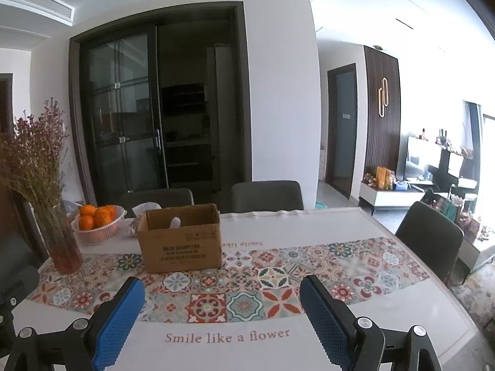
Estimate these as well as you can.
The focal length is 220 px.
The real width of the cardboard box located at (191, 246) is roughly 229 mm.
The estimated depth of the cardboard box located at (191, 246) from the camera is 606 mm.
